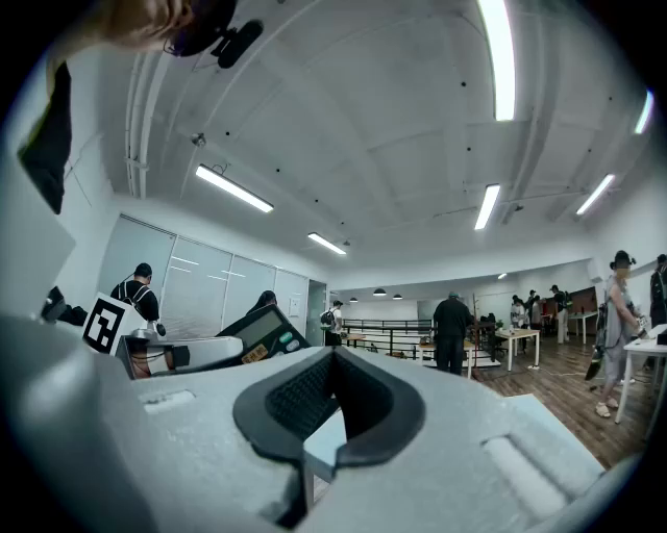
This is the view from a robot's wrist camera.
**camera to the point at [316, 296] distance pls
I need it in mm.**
About 5064 millimeters

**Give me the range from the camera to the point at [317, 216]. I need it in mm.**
About 3795 millimeters

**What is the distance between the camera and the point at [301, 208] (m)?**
About 3.587 meters

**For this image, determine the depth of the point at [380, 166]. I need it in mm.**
About 2467 millimeters

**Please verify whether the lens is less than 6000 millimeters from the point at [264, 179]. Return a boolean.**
True

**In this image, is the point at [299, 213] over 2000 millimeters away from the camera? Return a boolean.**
True

